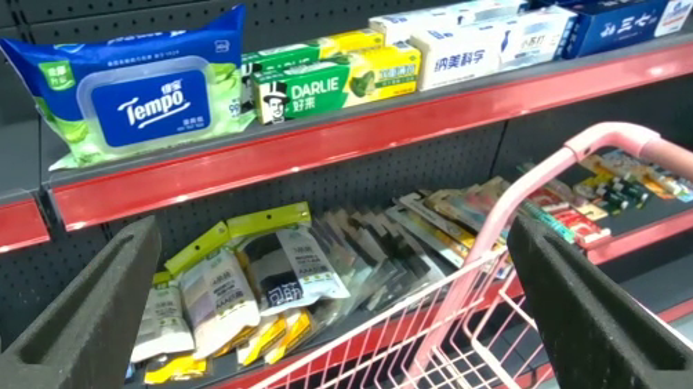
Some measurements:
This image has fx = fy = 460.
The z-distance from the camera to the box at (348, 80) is 49.3cm.
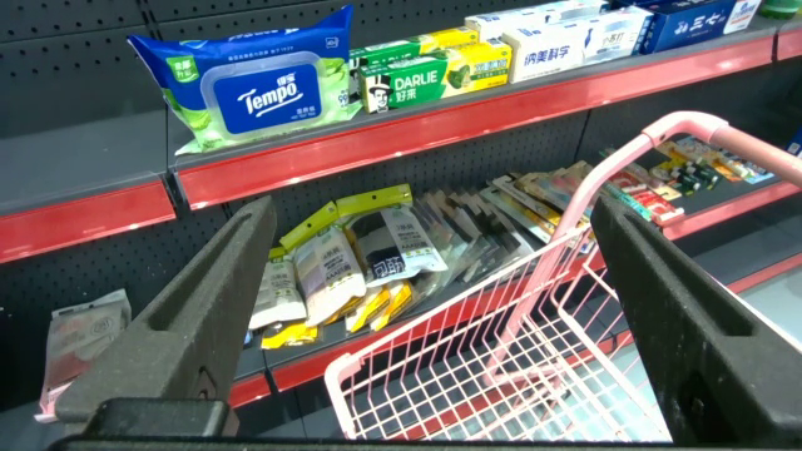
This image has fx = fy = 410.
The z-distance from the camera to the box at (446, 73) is 49.4cm.
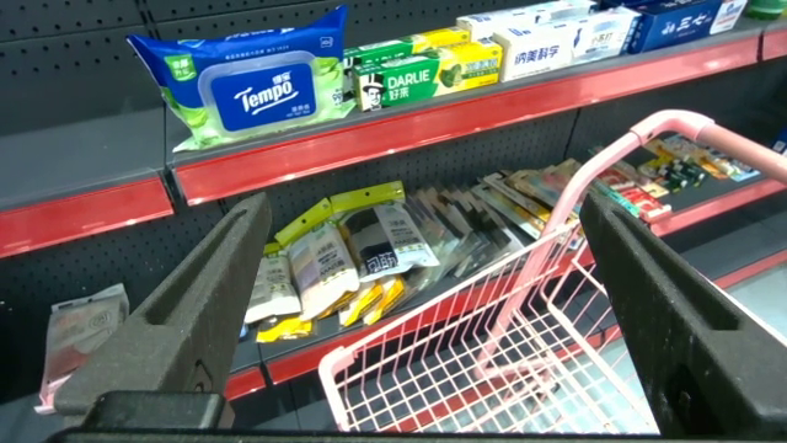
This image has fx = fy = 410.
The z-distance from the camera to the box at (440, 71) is 49.6cm.
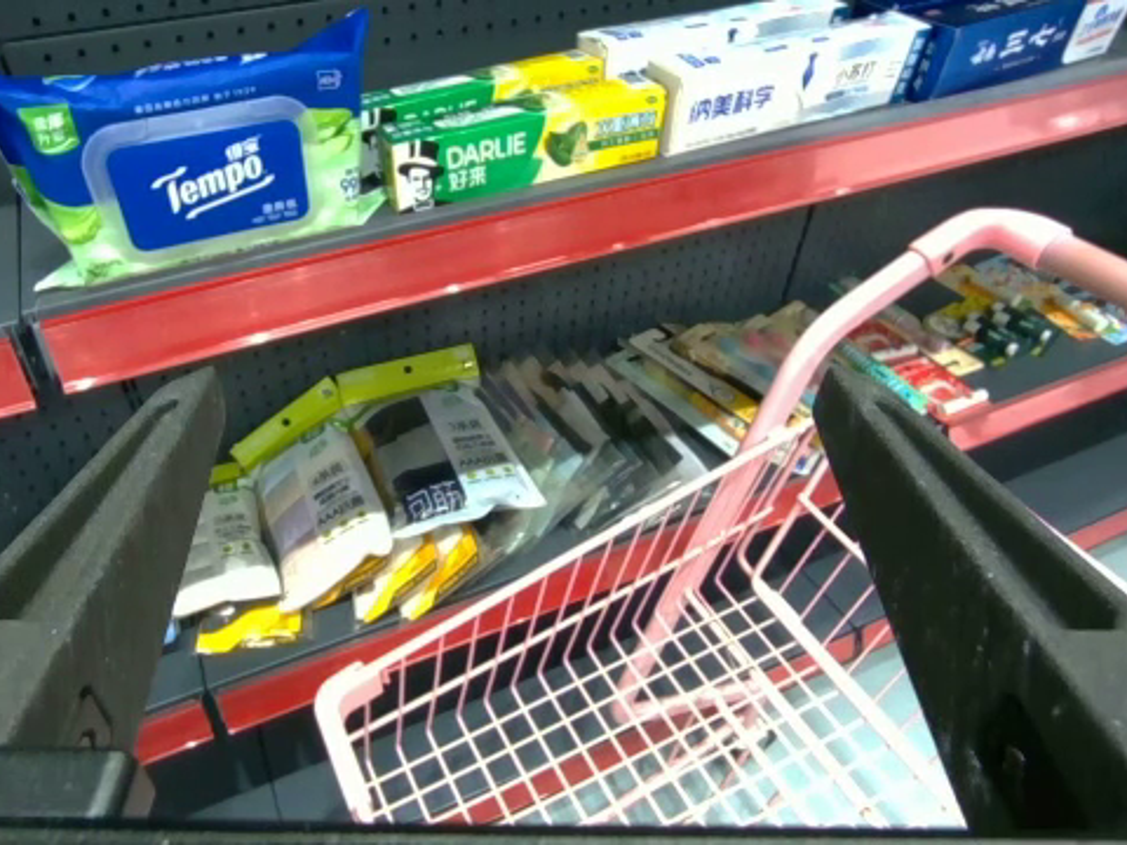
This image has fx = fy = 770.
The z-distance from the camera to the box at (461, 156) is 47.4cm.
